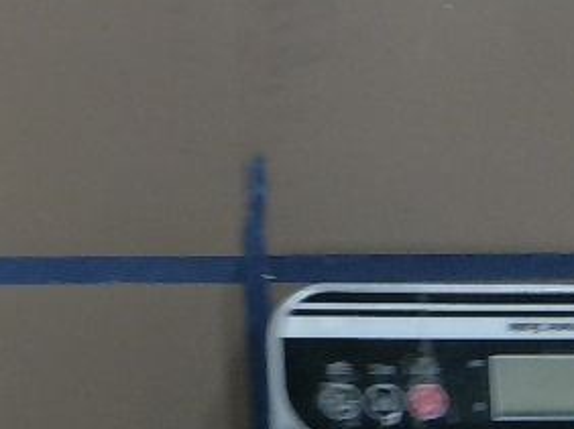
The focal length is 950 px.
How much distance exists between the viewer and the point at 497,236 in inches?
14.17

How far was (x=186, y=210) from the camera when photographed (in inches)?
13.28

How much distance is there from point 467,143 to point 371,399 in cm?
10.0

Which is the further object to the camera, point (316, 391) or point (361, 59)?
point (361, 59)

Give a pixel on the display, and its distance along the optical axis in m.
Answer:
(568, 385), 0.342 m

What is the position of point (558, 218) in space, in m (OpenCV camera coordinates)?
(0.098, 0.001, 0.365)

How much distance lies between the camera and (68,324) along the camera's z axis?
1.079ft

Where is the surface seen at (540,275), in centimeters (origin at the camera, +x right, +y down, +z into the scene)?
(9.0, 2.1, 36.3)

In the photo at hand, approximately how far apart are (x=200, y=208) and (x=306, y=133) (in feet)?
0.155

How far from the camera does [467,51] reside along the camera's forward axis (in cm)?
35.8

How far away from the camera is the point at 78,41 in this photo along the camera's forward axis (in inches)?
12.96

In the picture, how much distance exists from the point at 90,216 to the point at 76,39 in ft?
0.209

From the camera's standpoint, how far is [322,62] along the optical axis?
34.7cm

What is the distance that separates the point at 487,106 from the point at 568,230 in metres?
0.053

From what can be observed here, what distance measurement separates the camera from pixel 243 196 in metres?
0.341

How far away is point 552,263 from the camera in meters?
0.364

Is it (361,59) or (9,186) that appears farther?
(361,59)
